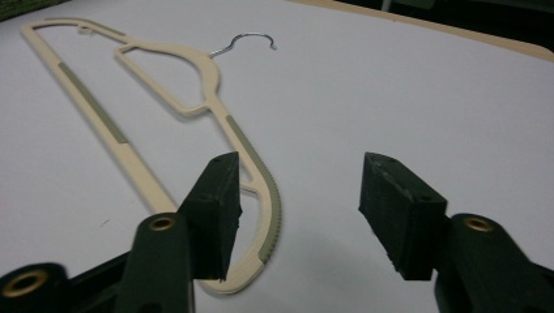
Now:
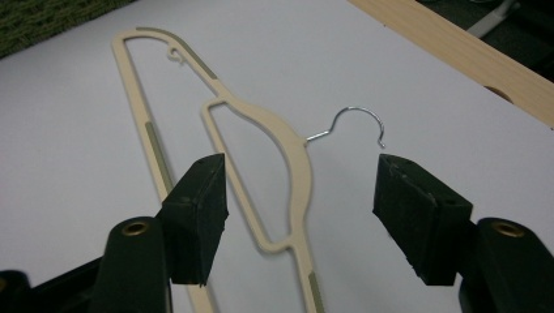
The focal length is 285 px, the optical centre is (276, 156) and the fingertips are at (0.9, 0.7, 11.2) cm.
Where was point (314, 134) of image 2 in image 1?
[216, 50]
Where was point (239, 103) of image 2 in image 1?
[148, 44]
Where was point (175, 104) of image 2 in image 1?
[88, 54]
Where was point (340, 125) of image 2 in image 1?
[238, 45]
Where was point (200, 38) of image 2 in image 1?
[107, 19]
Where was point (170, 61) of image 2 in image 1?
[81, 35]
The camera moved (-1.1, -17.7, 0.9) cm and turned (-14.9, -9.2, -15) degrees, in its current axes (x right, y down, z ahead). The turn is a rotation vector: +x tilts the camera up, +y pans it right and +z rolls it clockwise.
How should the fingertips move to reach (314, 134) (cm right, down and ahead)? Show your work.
Same point in image 1: (216, 50)
Lens distortion: small
Without the rotation = (216, 50) rotated by (14.9, 9.2, 15) degrees = (301, -51)
Disparity in y = -51 − 134 = -185 px
Pixels from centre = -51 − 156 = -207 px
Depth = (focal length × move down − pixels from centre × move ahead) ÷ disparity = (285 × (-17.7) − (-207) × 0.9) ÷ (-185) = (-5044.5 − (-186.3)) ÷ (-185) = -4858.2 ÷ (-185) = 26.3 cm
Right of the camera = (x − centre x) × depth ÷ focal length = (314 − 276) × 26.3 ÷ 285 = 3.5 cm
Down from the camera = (y − centre y) × depth ÷ focal length = (134 − 156) × 26.3 ÷ 285 = -2.0 cm
Offset = (right, down, depth) − fingertips = (3.5, -2.0, 26.3) − (0.9, 0.7, 11.2) = (2.6, -2.7, 15.1) cm
Between the fingers? no
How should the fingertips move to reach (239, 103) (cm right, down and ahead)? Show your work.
Same point in image 1: (148, 44)
Lens distortion: small
Without the rotation = (148, 44) rotated by (14.9, 9.2, 15) degrees = (230, -72)
Disparity in y = -72 − 103 = -175 px
Pixels from centre = -72 − 156 = -228 px
Depth = (focal length × move down − pixels from centre × move ahead) ÷ disparity = (285 × (-17.7) − (-228) × 0.9) ÷ (-175) = (-5044.5 − (-205.2)) ÷ (-175) = -4839.3 ÷ (-175) = 27.7 cm
Right of the camera = (x − centre x) × depth ÷ focal length = (239 − 276) × 27.7 ÷ 285 = -3.6 cm
Down from the camera = (y − centre y) × depth ÷ focal length = (103 − 156) × 27.7 ÷ 285 = -5.2 cm
Offset = (right, down, depth) − fingertips = (-3.6, -5.2, 27.7) − (0.9, 0.7, 11.2) = (-4.5, -5.9, 16.5) cm
Between the fingers? no
